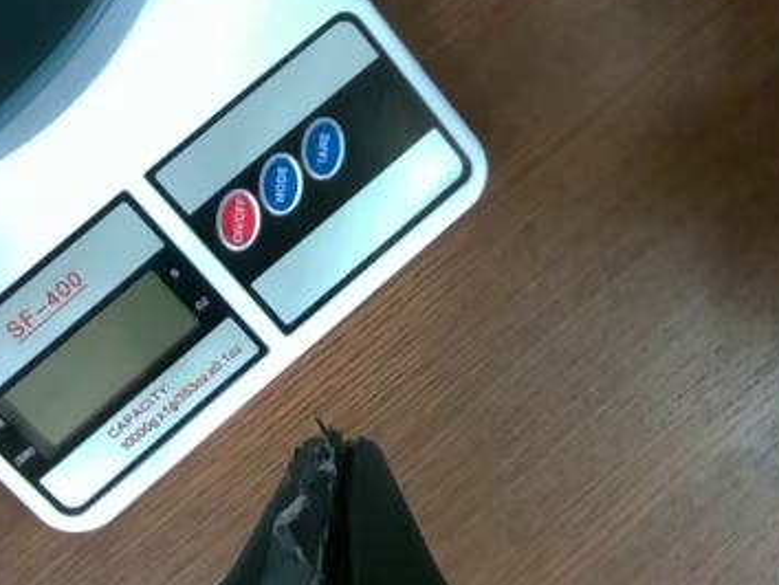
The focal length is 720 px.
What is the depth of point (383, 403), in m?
0.207
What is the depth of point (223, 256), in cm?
18.5
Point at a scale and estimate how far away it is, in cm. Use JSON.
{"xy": [84, 297], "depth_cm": 18.1}
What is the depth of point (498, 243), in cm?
21.0
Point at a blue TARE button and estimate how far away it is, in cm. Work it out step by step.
Location: (324, 144)
Opposite edges: (323, 119), (323, 179)
Span in pixels = 179 − 119 = 60 px
True span ≈ 1.5 cm
Depth = focal length × true span ÷ span in pixels = 720 × 1.5 ÷ 60 = 18.0 cm
